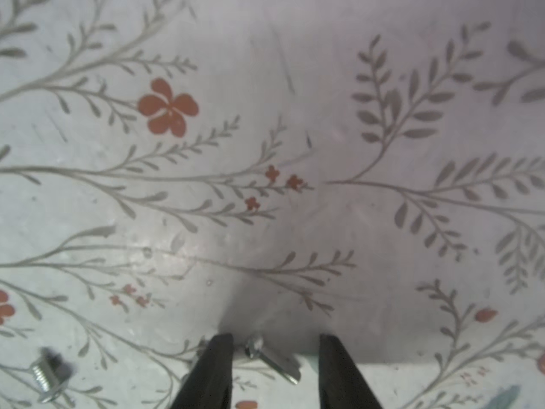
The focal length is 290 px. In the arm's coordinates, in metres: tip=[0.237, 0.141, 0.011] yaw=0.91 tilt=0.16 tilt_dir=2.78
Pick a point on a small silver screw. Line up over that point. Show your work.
Small silver screw: pixel (48, 381)
Going straight down, the gripper lands at: (275, 351)
Offset right in the image ~ -0.078 m
Offset up in the image ~ -0.012 m
Image right, in the arm's axes = (cos(yaw), sin(yaw)) = (cos(0.91), sin(0.91)) = (0.614, 0.790)
Image up, in the arm's axes = (-sin(yaw), cos(yaw)) = (-0.790, 0.614)
Move = offset right * image right + offset up * image up = -0.078 * (0.614, 0.790) + (-0.012) * (-0.790, 0.614) = (-0.038, -0.069) m
New position = tip + move = (0.237, 0.141) + (-0.038, -0.069) = (0.199, 0.072) m
Length of the move = sqrt((-0.038)**2 + (-0.069)**2) = 0.079 m
Lined up before the move (within 0.02 m)? 0.079 >= 0.02, so no
